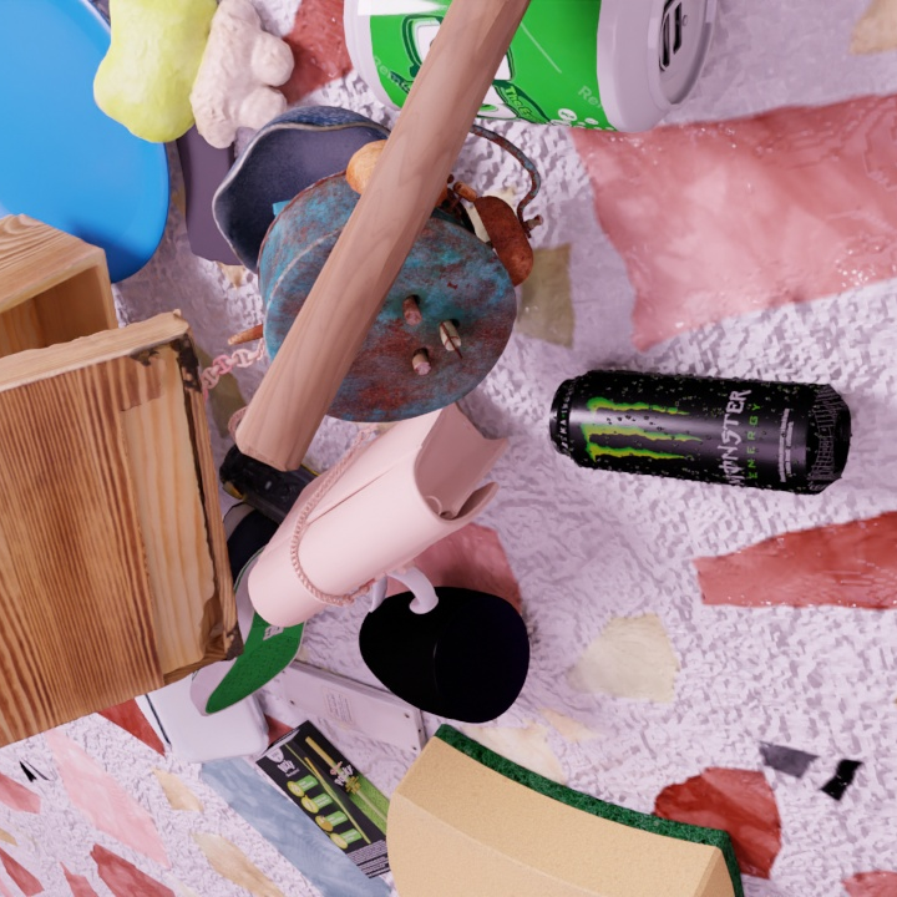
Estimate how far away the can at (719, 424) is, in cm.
56.8
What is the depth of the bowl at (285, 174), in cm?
60.8
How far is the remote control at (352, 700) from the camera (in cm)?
92.9
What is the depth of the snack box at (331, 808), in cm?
101.3
